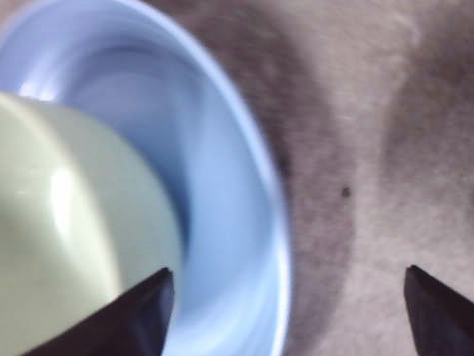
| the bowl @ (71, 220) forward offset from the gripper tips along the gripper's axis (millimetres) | 98 |
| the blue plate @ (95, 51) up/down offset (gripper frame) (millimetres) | 51 up |
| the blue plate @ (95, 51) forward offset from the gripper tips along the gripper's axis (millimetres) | 102 |
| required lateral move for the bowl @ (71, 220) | left |
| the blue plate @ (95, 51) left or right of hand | left |
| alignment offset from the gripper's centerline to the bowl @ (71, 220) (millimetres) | 109 left / 31 down |
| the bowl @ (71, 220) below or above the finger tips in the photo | above |
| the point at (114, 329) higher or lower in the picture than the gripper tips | lower |
